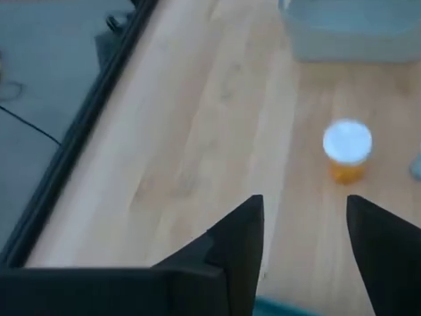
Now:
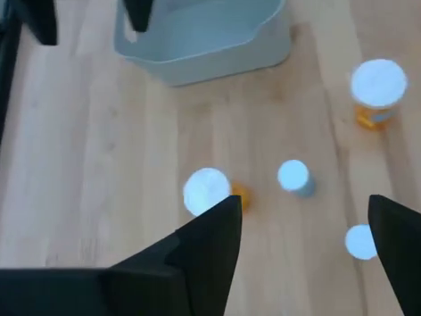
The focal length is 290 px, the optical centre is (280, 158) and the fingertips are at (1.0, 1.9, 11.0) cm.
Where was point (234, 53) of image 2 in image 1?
[381, 39]
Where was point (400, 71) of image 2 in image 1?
out of view
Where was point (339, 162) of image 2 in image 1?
out of view
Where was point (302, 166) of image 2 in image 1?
out of view
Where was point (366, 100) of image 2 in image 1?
out of view
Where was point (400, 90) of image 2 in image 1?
out of view
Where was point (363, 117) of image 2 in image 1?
out of view
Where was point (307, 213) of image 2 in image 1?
out of view
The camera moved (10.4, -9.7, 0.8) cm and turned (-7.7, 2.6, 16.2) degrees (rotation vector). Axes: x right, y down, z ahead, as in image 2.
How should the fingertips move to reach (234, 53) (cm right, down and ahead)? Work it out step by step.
In image 1: (381, 39)
Lens distortion: small
Corrected for the turn = (381, 39) rotated by (7.7, -2.6, -16.2) degrees = (329, -31)
Shift in x = 329 - 234 = 95 px
Pixels from centre = 329 - 280 = 49 px
Depth = (focal length * move right - pixels from centre * move ahead) / shift = (290 * 10.4 - 49 * 0.8) / 95 = (3016 - 39.2) / 95 = 2976.8 / 95 = 31.3 cm
Right of the camera ~ -5.1 cm
Down from the camera ~ -11.5 cm
Offset = (right, down, depth) - fingertips = (-5.1, -11.5, 31.3) - (1.0, 1.9, 11.0) = (-6.1, -13.4, 20.3) cm
Between the fingers? no
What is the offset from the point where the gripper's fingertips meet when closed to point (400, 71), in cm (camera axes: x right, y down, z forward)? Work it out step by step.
In image 1: out of view, so can't triangulate
Depth ~ 24.3 cm
Right of the camera = (x - centre x) * depth / focal length = (400 - 280) * 24.3 / 290 = 10.1 cm
Down from the camera = (y - centre y) * depth / focal length = (71 - 158) * 24.3 / 290 = -7.3 cm
Offset = (right, down, depth) - fingertips = (10.1, -7.3, 24.3) - (1.0, 1.9, 11.0) = (9.1, -9.2, 13.3) cm
Between the fingers? no
